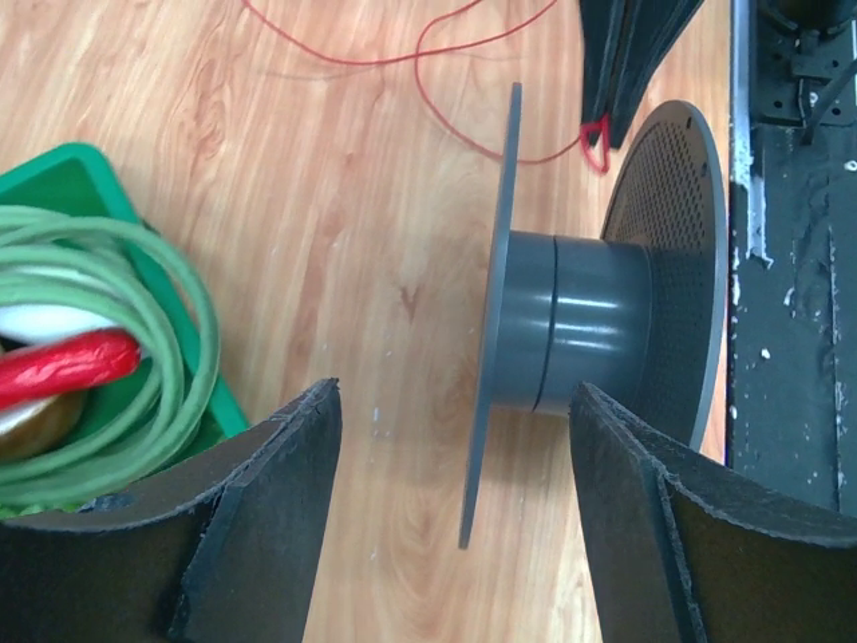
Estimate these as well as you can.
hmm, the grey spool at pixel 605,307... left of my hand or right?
My answer: right.
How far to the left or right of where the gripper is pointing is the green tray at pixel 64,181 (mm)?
232mm to the left or so.
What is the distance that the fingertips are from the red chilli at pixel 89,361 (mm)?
It measures 234mm.
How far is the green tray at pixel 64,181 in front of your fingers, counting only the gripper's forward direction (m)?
Estimated 0.197m.
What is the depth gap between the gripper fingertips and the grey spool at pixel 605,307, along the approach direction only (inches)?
The grey spool at pixel 605,307 is 2.7in ahead.
